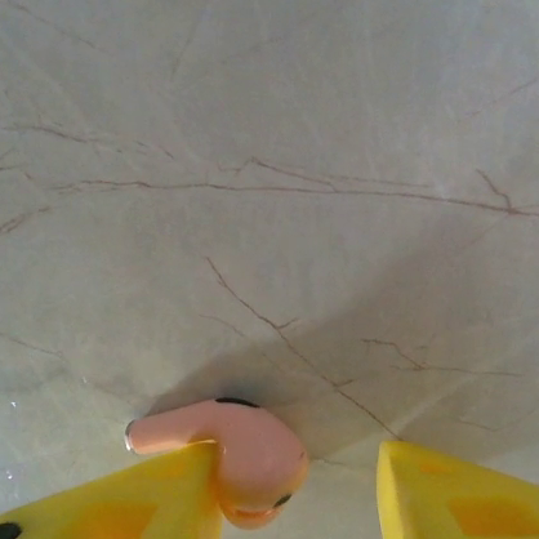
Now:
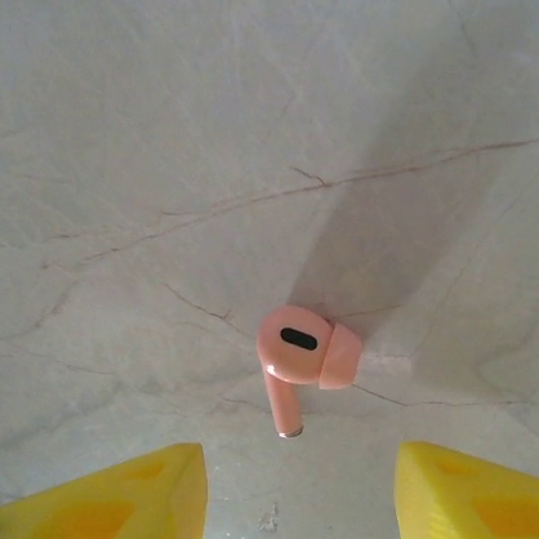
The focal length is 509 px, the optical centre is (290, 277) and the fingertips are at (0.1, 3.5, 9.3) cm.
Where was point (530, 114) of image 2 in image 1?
out of view
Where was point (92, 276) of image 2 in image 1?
[82, 210]
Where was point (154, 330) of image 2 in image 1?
[157, 314]
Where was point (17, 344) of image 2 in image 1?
out of view
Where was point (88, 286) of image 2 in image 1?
[67, 223]
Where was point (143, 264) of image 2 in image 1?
[184, 222]
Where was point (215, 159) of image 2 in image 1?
[381, 115]
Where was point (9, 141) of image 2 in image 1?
out of view
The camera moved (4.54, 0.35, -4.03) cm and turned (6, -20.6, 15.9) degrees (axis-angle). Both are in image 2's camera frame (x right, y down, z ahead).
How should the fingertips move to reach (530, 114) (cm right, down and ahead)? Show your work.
In image 1: out of view, so can't triangulate
Depth ≈ 8.4 cm
Right of the camera = (x - centre x) · depth / focal length = (530 - 290) · 8.4 / 509 = 4.0 cm
Down from the camera = (y - centre y) · depth / focal length = (114 - 277) · 8.4 / 509 = -2.7 cm
Offset = (right, down, depth) - fingertips = (4.0, -2.7, 8.4) - (0.1, 3.5, 9.3) = (3.9, -6.2, -0.9) cm
Between the fingers? no
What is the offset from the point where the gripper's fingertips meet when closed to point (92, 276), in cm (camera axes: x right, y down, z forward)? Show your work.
In image 1: (82, 210)
Lens distortion: small
Without the rotation = (82, 210) rotated by (-6, 20.6, -15.9) degrees = (272, 297)
Disparity in x = 272 - 92 = 180 px
Pixels from centre = 272 - 290 = -18 px
Depth = (focal length · move right - pixels from centre · move ahead) / disparity = (509 · 4.54 - (-18) · (-4.03)) / 180 = (2310.86 - 72.54) / 180 = 2238.32 / 180 = 12.4 cm
Right of the camera = (x - centre x) · depth / focal length = (92 - 290) · 12.4 / 509 = -4.8 cm
Down from the camera = (y - centre y) · depth / focal length = (276 - 277) · 12.4 / 509 = 0.0 cm
Offset = (right, down, depth) - fingertips = (-4.8, 0.0, 12.4) - (0.1, 3.5, 9.3) = (-4.9, -3.5, 3.1) cm
Between the fingers? no
